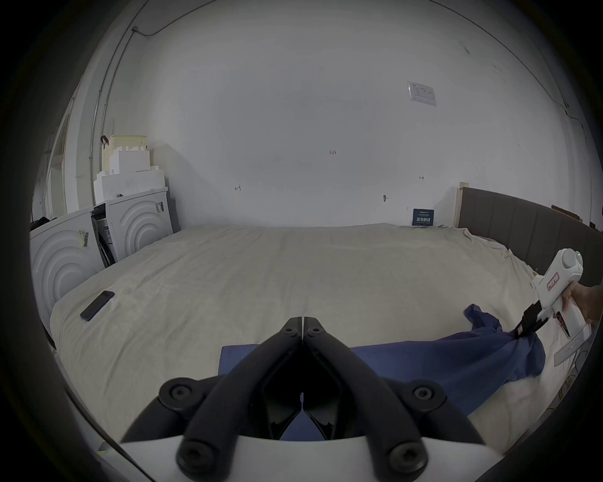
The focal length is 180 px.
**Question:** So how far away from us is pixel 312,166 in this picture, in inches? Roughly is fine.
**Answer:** 41 in or so.

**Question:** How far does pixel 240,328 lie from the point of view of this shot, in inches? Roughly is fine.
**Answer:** It's 13 in away.

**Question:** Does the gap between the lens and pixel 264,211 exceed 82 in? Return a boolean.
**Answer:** false

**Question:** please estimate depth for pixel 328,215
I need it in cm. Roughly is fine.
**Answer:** Close to 114 cm.

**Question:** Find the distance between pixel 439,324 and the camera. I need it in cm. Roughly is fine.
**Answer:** 29 cm from the camera.

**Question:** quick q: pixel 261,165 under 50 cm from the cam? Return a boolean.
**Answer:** false

